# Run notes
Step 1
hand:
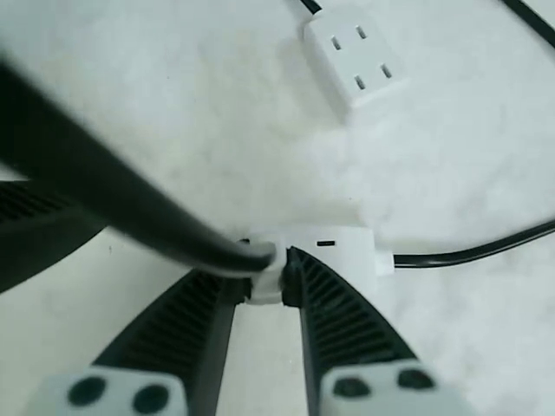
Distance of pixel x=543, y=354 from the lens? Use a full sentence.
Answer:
The photo places pixel x=543, y=354 at a depth of 151 millimeters.
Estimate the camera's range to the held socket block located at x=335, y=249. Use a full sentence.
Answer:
Relative to the camera, the held socket block located at x=335, y=249 sits at a depth of 147 millimeters.
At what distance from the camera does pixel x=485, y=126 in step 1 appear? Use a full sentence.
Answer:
The distance from the camera to pixel x=485, y=126 in step 1 comes out to 179 millimeters.
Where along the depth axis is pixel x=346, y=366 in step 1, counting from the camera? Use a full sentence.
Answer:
Seen from the camera, pixel x=346, y=366 in step 1 lies at a depth of 82 millimeters.
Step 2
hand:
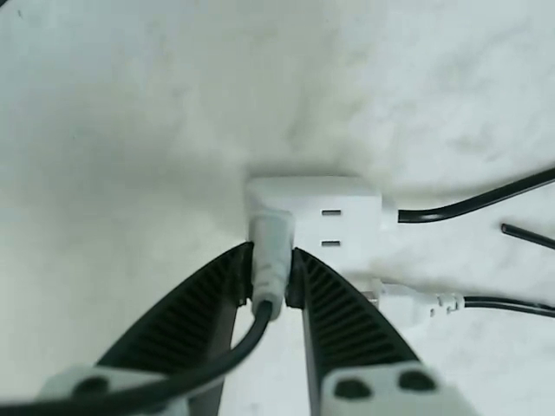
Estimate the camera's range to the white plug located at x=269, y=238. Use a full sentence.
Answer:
The camera sees the white plug located at x=269, y=238 at a depth of 127 millimeters.
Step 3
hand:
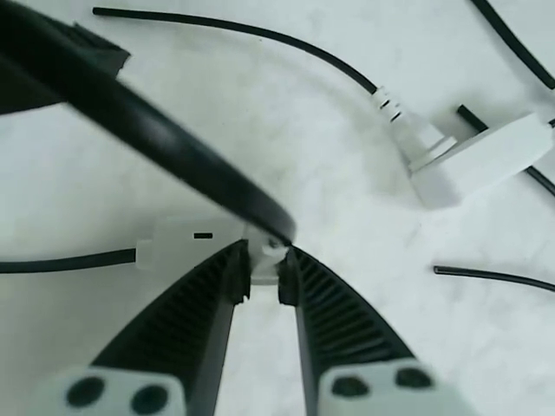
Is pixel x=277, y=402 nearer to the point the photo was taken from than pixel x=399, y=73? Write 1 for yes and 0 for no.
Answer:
1
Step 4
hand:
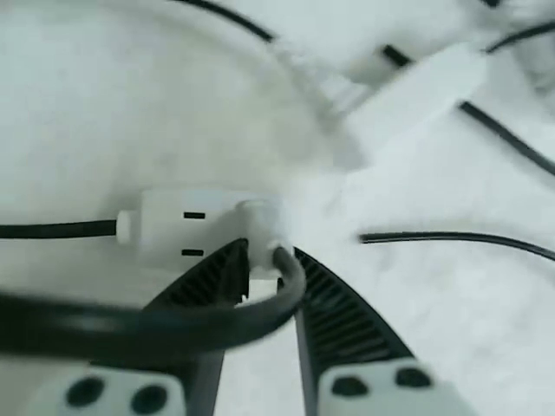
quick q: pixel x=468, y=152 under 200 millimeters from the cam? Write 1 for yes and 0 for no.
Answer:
1
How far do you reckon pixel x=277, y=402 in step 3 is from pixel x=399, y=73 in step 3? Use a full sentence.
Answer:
The real-world distance between pixel x=277, y=402 in step 3 and pixel x=399, y=73 in step 3 is approximately 159 millimeters.
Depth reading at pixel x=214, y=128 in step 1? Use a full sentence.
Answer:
Pixel x=214, y=128 in step 1 sits 192 millimeters from the camera.
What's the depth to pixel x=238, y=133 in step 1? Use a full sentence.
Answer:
Pixel x=238, y=133 in step 1 sits 190 millimeters from the camera.
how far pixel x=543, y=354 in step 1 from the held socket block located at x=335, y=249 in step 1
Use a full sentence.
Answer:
The real-world distance between pixel x=543, y=354 in step 1 and the held socket block located at x=335, y=249 in step 1 is approximately 90 millimeters.
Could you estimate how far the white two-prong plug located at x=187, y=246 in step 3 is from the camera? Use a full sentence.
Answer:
The camera sees the white two-prong plug located at x=187, y=246 in step 3 at a depth of 143 millimeters.
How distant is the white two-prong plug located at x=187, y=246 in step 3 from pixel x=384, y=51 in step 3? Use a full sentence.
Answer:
Measured point to point, pixel x=384, y=51 in step 3 and the white two-prong plug located at x=187, y=246 in step 3 are 135 millimeters apart.
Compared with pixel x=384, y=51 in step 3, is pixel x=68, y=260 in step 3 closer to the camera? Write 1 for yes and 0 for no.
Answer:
1
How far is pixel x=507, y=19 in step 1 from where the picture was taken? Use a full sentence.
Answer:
Pixel x=507, y=19 in step 1 lies at roughly 194 millimeters from the camera.
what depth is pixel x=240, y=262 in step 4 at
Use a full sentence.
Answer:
The depth of pixel x=240, y=262 in step 4 is 124 millimeters.
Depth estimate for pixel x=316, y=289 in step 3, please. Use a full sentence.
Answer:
The depth of pixel x=316, y=289 in step 3 is 110 millimeters.
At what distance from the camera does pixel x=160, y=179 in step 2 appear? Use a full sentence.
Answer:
In camera coordinates, pixel x=160, y=179 in step 2 has a depth of 151 millimeters.
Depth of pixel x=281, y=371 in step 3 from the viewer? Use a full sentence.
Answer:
Looking through the camera, pixel x=281, y=371 in step 3 is about 160 millimeters away.
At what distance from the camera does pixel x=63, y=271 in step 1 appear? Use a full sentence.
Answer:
Pixel x=63, y=271 in step 1 appears at a camera distance of 174 millimeters.
